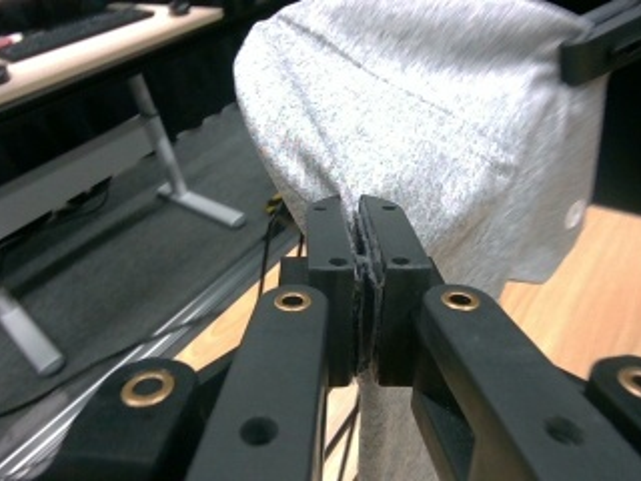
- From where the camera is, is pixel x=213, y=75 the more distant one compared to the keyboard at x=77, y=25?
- Yes
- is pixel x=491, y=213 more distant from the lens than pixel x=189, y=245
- No
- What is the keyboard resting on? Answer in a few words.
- On the desk
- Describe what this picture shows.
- A black robot gripper holds a light grey cloth above a wooden surface, with a desk and dark carpet in the background.
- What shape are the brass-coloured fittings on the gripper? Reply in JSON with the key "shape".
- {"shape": "ring"}
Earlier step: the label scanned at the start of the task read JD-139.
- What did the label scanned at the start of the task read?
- The label read JD-139.
